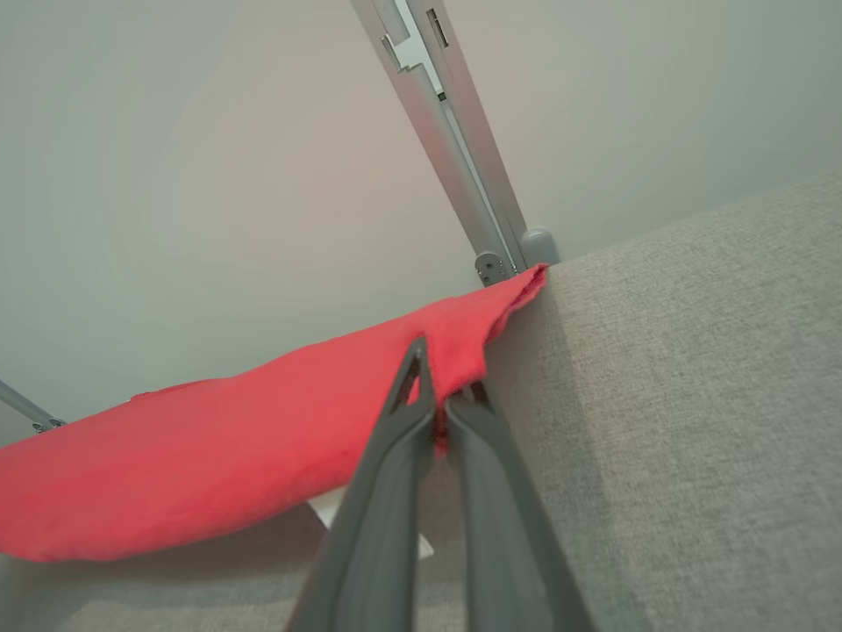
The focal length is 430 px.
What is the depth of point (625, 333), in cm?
20.0
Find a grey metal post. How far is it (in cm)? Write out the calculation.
Location: (451, 141)
Edge pixels: (423, 145), (486, 115)
Size in the image = sqrt((486 - 423)^2 + (145 - 115)^2) = 70 px
Physical size: about 7.5 cm
Depth = focal length * physical size / size in the image = 430 * 7.5 / 70 = 46.1 cm
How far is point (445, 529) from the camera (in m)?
0.164
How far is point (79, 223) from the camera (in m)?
0.582
